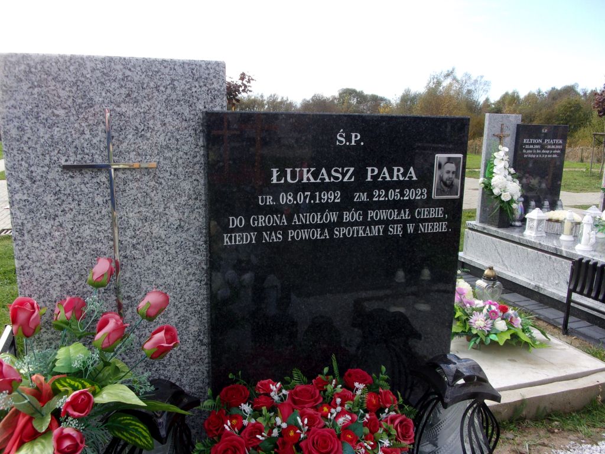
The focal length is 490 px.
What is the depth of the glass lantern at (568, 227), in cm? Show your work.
Edge pixels: (572, 211), (565, 241)
Real span ≈ 25.7 cm
Span in the image = √((572 - 565)² + (241 - 211)²) = 31 px
Distance = focal length × real span / span in the image = 490 × 25.7 / 31 = 406.2 cm
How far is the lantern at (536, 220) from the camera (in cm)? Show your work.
Edge pixels: (535, 207), (535, 237)
Real span ≈ 25.7 cm
Span in the image = 237 - 207 = 30 px
Distance = focal length × real span / span in the image = 490 × 25.7 / 30 = 419.8 cm
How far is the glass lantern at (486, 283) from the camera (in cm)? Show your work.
Edge pixels: (489, 266), (489, 300)
Real span ≈ 24.1 cm
Span in the image = 300 - 266 = 34 px
Distance = focal length × real span / span in the image = 490 × 24.1 / 34 = 347.3 cm
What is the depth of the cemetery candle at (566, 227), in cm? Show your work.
Edge pixels: (571, 211), (564, 240)
Real span ≈ 26.1 cm
Span in the image = √((571 - 564)² + (240 - 211)²) = 30 px
Distance = focal length × real span / span in the image = 490 × 26.1 / 30 = 426.3 cm
